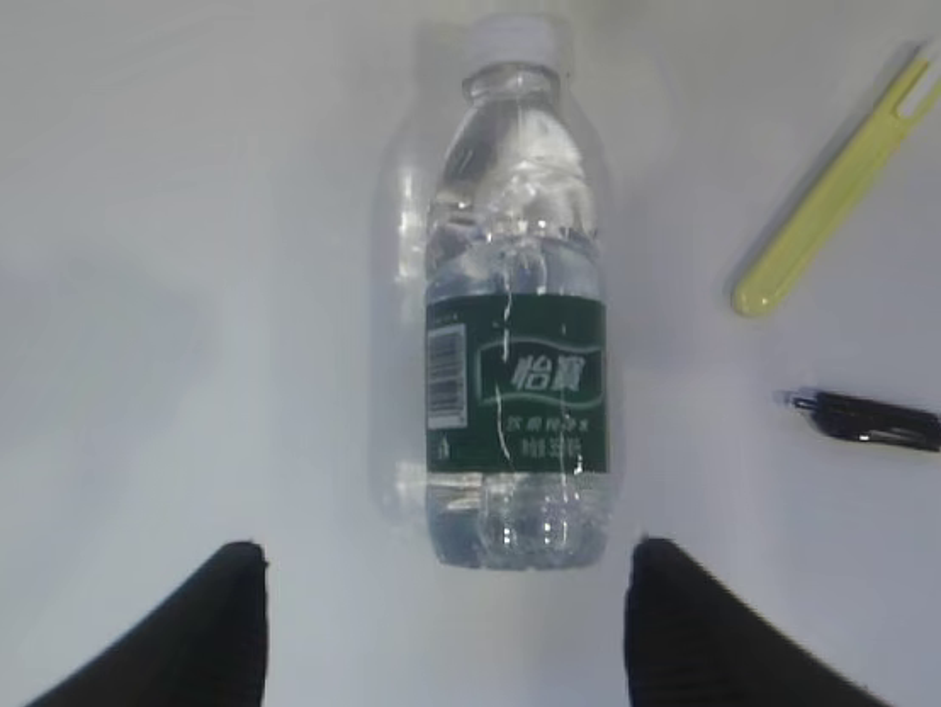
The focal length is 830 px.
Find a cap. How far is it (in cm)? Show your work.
Location: (501, 38)
Edges: (468, 45), (558, 42)
Size in pixels = sqrt((558 - 468)^2 + (45 - 42)^2) = 90 px
Actual size: about 3.0 cm
Depth = focal length * actual size / size in pixels = 830 * 3.0 / 90 = 27.7 cm
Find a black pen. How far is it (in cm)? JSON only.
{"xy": [841, 417], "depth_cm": 30.8}
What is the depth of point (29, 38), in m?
0.30
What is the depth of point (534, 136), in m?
0.27
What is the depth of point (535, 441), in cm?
24.8
